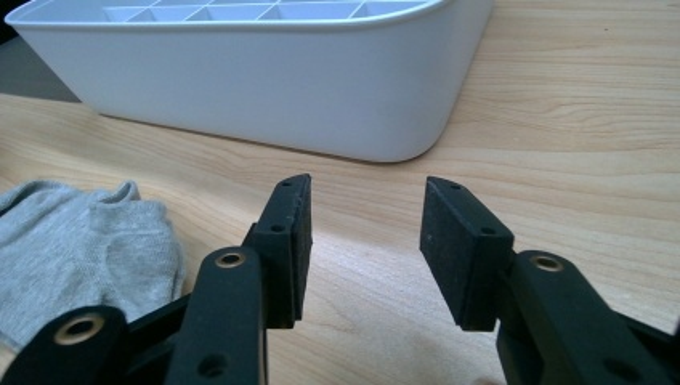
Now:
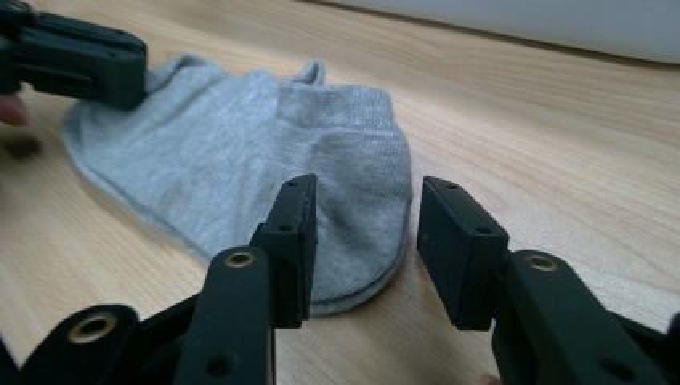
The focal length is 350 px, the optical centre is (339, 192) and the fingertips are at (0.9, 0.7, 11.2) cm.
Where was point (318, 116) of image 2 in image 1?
[110, 225]
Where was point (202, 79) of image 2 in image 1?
[52, 200]
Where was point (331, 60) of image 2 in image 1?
[166, 174]
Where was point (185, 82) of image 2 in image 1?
[34, 205]
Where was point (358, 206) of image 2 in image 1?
[138, 286]
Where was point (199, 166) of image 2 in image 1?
[30, 275]
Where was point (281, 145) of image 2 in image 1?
[89, 249]
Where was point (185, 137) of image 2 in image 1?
[23, 253]
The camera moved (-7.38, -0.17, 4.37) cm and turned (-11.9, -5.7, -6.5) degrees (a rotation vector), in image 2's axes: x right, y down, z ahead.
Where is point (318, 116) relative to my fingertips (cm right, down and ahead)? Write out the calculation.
Same point in image 1: (110, 225)
Lens distortion: small
With the camera's turn undone = (110, 225) rotated by (11.9, 5.7, 6.5) degrees = (157, 129)
Shift in x = 157 - 318 = -161 px
Pixels from centre = 157 - 339 = -182 px
Depth = (focal length * move right - pixels from centre * move ahead) / shift = (350 * (-7.38) - (-182) * 4.37) / (-161) = (-2583 - (-795.34)) / (-161) = -1787.66 / (-161) = 11.1 cm
Right of the camera = (x - centre x) * depth / focal length = (318 - 339) * 11.1 / 350 = -0.7 cm
Down from the camera = (y - centre y) * depth / focal length = (116 - 192) * 11.1 / 350 = -2.4 cm
Offset = (right, down, depth) - fingertips = (-0.7, -2.4, 11.1) - (0.9, 0.7, 11.2) = (-1.6, -3.1, -0.1) cm
Would closing now pinch that exact spot? no
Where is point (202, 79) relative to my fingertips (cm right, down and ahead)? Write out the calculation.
Same point in image 1: (52, 200)
Lens distortion: small
With the camera's turn undone = (52, 200) rotated by (11.9, 5.7, 6.5) degrees = (105, 99)
Shift in x = 105 - 202 = -97 px
Pixels from centre = 105 - 339 = -234 px
Depth = (focal length * move right - pixels from centre * move ahead) / shift = (350 * (-7.38) - (-234) * 4.37) / (-97) = (-2583 - (-1022.58)) / (-97) = -1560.42 / (-97) = 16.1 cm
Right of the camera = (x - centre x) * depth / focal length = (202 - 339) * 16.1 / 350 = -6.3 cm
Down from the camera = (y - centre y) * depth / focal length = (79 - 192) * 16.1 / 350 = -5.2 cm
Offset = (right, down, depth) - fingertips = (-6.3, -5.2, 16.1) - (0.9, 0.7, 11.2) = (-7.2, -5.9, 4.9) cm
Would closing now pinch that exact spot? no
